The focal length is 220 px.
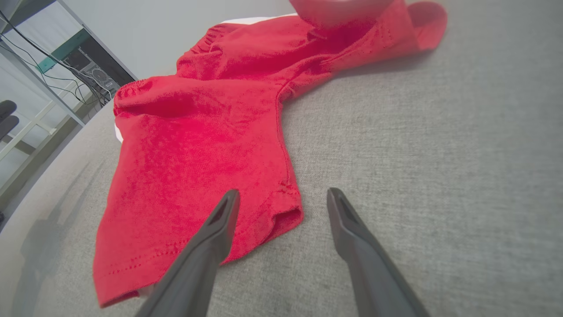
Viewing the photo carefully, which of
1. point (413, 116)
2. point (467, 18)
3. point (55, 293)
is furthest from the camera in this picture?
point (55, 293)

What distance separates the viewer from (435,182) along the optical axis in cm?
9.6

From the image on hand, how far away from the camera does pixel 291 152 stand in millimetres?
141

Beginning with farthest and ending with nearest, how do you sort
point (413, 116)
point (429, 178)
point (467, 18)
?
point (467, 18)
point (413, 116)
point (429, 178)

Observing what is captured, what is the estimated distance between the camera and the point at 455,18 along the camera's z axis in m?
0.155

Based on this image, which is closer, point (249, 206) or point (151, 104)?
point (249, 206)

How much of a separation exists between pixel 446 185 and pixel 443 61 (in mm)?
91

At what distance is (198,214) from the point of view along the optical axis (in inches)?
5.46

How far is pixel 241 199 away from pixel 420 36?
0.548ft

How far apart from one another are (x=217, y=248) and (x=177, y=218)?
75 millimetres

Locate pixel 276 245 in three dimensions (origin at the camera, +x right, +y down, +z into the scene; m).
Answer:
(-0.003, 0.037, 0.114)

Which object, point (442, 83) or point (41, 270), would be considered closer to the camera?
point (442, 83)

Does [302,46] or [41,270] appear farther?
[41,270]

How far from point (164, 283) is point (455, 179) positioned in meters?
0.118

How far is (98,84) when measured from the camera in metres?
1.229

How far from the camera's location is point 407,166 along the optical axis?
0.105 metres

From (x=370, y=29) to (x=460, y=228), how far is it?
0.133m

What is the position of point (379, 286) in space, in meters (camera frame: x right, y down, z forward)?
(0.028, 0.032, 0.062)

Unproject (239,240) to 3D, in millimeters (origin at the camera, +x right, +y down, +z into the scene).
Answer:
(-22, 35, 117)

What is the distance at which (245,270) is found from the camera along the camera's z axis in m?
0.115

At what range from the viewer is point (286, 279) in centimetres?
10.4

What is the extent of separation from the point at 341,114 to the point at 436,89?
0.179ft

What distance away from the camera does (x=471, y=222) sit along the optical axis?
3.26 inches
